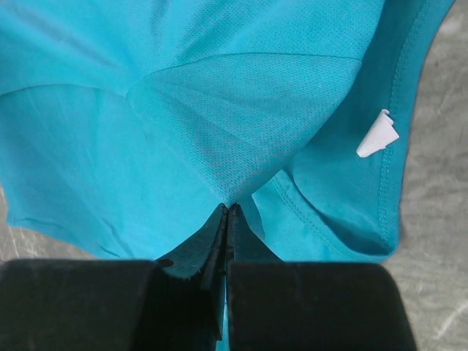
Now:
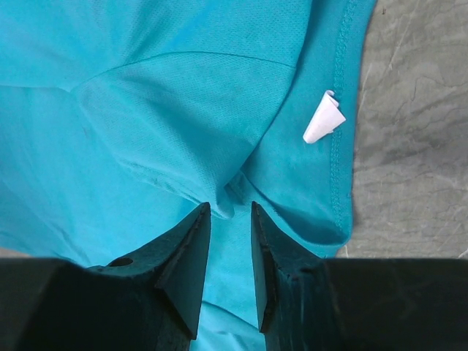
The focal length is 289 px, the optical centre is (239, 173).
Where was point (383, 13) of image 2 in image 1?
[436, 66]
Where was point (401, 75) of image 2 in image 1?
[449, 121]
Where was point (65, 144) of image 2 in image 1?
[125, 149]
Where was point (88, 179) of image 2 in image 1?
[142, 182]
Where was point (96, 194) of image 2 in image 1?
[148, 196]
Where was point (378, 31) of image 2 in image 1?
[430, 80]
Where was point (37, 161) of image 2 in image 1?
[97, 162]
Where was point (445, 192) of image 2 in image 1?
out of view
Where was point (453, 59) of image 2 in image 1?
out of view
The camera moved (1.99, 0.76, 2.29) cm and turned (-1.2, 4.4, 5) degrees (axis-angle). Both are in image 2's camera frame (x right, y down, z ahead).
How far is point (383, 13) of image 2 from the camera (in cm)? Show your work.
Match in image 1: (436, 66)
Lens distortion: small
Without the rotation = (436, 66) rotated by (1.2, -4.4, -5) degrees = (397, 49)
Parallax in y = 49 - 13 = 36 px
Pixels from centre = 49 - 173 = -124 px
Depth = (focal length * move down - pixels from centre * move ahead) / parallax = (289 * 0.76 - (-124) * 2.29) / 36 = (219.64 - (-283.96)) / 36 = 503.6 / 36 = 14.0 cm
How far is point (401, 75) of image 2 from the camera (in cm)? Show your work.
Match in image 1: (449, 121)
Lens distortion: small
Without the rotation = (449, 121) rotated by (1.2, -4.4, -5) degrees = (412, 101)
Parallax in y = 101 - 75 = 26 px
Pixels from centre = 101 - 173 = -72 px
Depth = (focal length * move down - pixels from centre * move ahead) / parallax = (289 * 0.76 - (-72) * 2.29) / 26 = (219.64 - (-164.88)) / 26 = 384.52 / 26 = 14.8 cm
